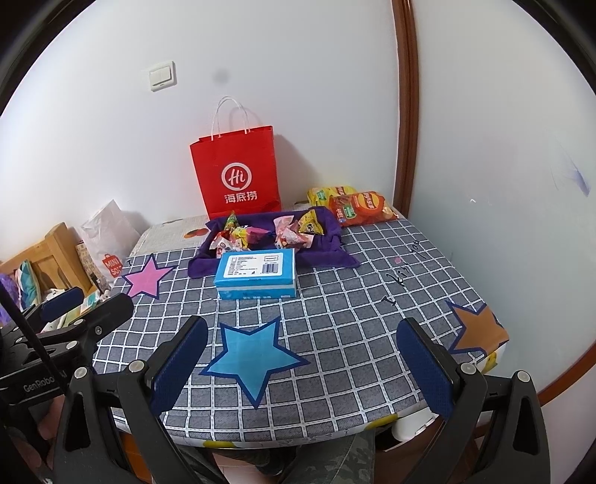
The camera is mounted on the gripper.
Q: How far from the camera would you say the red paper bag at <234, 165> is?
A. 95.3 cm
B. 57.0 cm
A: B
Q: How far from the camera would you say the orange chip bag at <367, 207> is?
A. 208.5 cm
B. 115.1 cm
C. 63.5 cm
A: C
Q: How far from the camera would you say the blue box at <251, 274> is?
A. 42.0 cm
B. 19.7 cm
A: A
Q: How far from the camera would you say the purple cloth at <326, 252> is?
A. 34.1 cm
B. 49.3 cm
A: B
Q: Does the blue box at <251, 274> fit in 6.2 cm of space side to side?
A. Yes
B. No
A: B
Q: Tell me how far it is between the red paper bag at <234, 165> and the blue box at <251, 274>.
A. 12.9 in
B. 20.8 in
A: A
